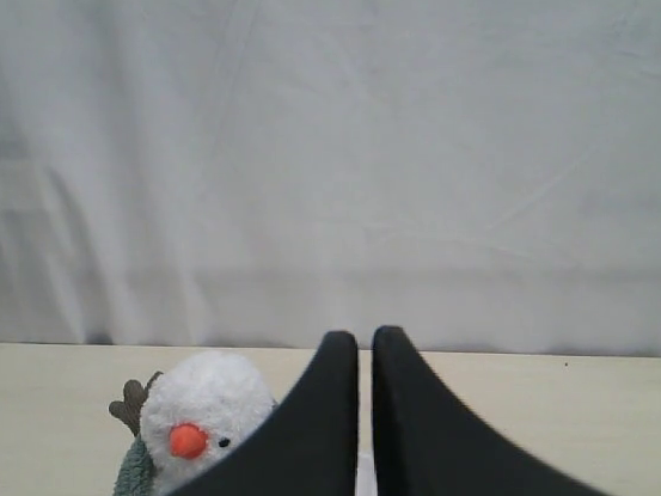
- Which one's further back, pixel (191, 418) or pixel (328, 250)?
- Pixel (328, 250) sits farther back.
- Pick the nearer of pixel (32, 292) and pixel (435, 471).
- Pixel (435, 471).
- quick q: pixel (325, 37) farther from cam than pixel (219, 218)? True or false?
- false
- Judge whether pixel (313, 291) lies more than 50 cm away from the camera. True or false?
- true
